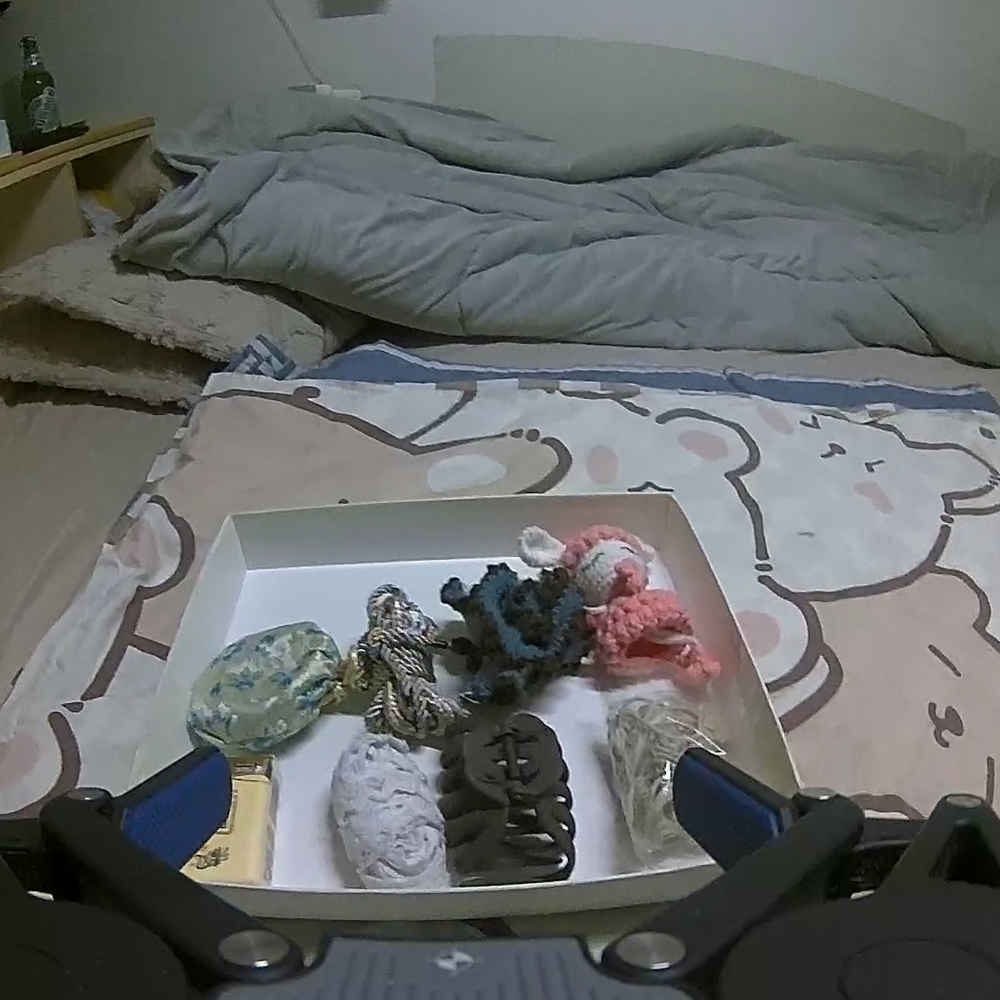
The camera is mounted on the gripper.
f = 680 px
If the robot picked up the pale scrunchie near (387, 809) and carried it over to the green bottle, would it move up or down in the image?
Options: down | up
up

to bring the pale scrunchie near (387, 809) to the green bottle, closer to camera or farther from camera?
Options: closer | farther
farther

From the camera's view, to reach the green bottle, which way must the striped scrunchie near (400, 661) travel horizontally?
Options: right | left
left

